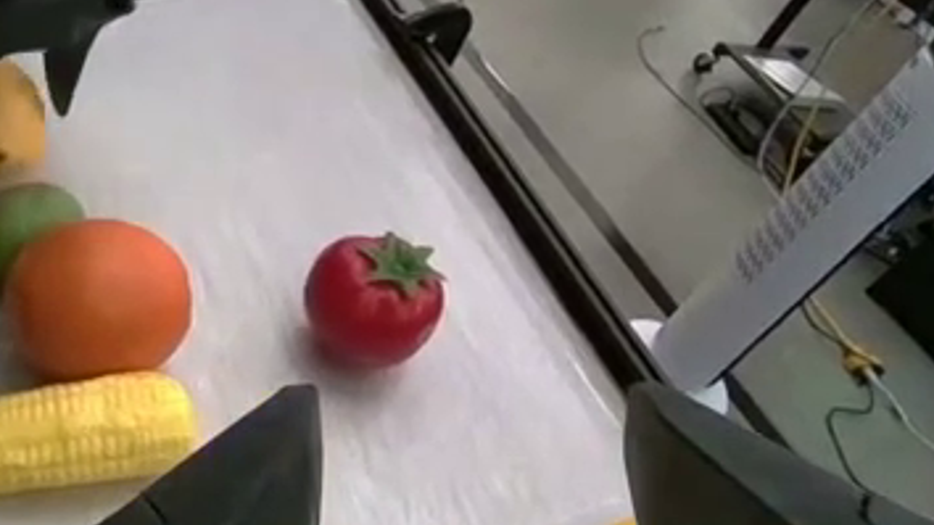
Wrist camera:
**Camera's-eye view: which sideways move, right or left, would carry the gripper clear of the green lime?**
right

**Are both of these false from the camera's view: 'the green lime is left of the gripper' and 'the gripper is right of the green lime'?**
no

